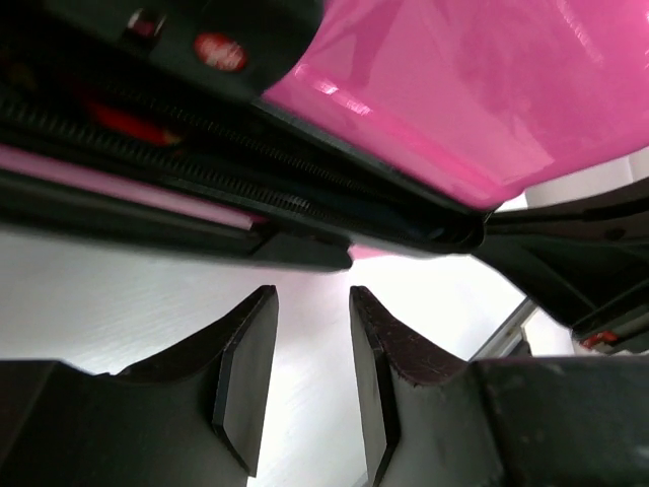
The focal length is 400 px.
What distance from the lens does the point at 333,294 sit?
306mm

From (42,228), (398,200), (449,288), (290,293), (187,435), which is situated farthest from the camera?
(449,288)

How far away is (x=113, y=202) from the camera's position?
10.8 cm

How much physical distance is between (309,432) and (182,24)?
262mm

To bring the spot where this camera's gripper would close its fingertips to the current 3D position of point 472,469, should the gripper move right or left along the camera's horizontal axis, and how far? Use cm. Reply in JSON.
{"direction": "right", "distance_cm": 1.9}

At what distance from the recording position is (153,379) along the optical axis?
64 millimetres

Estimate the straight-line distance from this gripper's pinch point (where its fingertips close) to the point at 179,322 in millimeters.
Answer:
106

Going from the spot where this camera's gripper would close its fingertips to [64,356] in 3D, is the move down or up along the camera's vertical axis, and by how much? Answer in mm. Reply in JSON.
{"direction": "down", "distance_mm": 33}

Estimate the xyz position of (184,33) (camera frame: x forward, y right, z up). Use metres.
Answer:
(0.071, -0.026, 0.039)

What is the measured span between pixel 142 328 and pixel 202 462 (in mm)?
154

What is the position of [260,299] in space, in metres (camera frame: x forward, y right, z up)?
(0.126, -0.021, -0.016)

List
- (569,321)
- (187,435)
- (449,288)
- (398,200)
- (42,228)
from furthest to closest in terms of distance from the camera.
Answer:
(449,288)
(569,321)
(398,200)
(42,228)
(187,435)

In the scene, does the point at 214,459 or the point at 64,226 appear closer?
the point at 214,459

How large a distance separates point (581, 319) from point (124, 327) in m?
0.243

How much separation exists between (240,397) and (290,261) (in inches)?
2.97

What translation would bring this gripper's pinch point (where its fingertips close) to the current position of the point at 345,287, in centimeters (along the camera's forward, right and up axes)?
(16.8, 2.0, -1.4)

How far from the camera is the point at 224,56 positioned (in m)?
0.076

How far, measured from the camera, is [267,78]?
8.1 centimetres

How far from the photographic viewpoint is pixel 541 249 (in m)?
0.216

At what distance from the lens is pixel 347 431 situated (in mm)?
295

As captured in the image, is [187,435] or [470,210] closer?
[187,435]

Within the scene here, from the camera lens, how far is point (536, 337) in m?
0.591

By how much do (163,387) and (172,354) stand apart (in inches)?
1.35

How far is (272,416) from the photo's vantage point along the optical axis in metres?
0.253

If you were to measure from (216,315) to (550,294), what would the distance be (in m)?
0.194

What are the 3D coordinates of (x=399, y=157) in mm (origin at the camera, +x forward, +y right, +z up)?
(139, 25, 32)

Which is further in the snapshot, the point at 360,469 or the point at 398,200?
the point at 360,469
